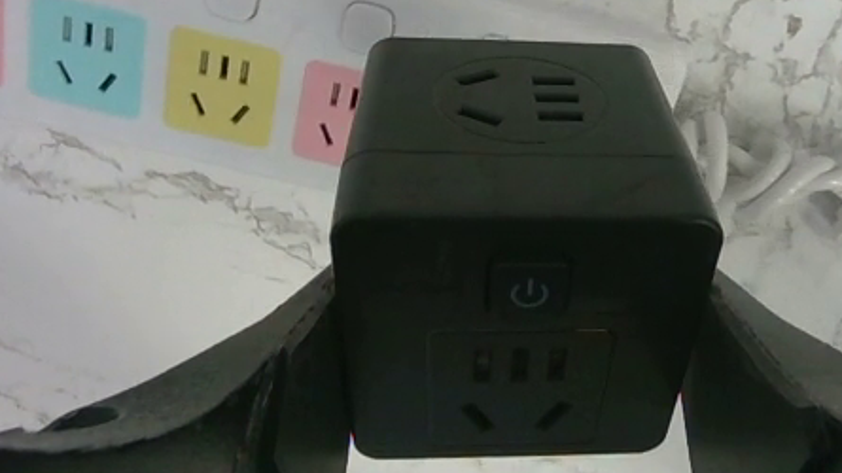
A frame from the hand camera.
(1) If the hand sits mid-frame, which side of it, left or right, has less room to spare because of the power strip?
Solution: Left.
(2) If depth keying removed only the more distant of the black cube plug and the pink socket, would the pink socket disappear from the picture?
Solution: Yes.
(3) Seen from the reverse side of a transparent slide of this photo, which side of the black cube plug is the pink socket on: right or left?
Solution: Right.
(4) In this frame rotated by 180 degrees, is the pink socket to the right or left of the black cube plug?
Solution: Right.
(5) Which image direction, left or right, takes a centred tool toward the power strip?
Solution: Left.
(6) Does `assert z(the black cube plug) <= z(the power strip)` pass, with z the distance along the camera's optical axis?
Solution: Yes.
